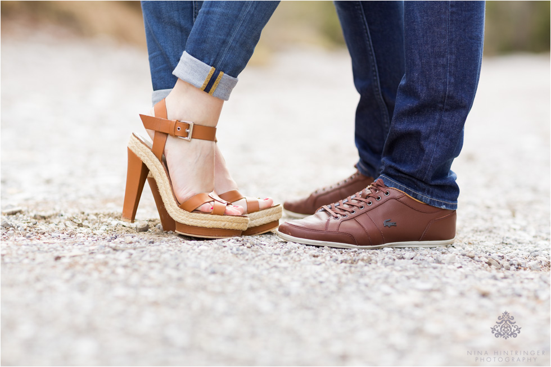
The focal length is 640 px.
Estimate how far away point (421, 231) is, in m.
1.035
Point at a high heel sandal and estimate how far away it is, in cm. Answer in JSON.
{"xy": [163, 185], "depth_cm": 103.3}
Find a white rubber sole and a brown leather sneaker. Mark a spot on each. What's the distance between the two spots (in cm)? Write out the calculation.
White rubber sole: at (363, 247), depth: about 102.2 cm
Brown leather sneaker: at (375, 222), depth: about 102.3 cm
Offset in the image plane: about 4.4 cm
Depth offset = 102.3 - 102.2 = 0.1 cm
Distance = sqrt(offset in the image plane^2 + depth offset^2) = sqrt(4.4^2 + 0.1^2) = 4.4 cm
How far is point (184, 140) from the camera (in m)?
1.016
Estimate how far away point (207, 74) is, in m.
0.966
